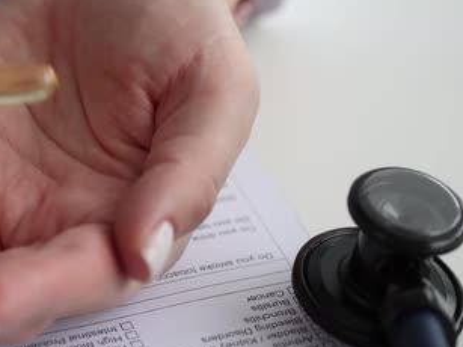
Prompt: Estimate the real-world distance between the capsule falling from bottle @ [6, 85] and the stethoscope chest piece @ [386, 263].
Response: 3.7 in

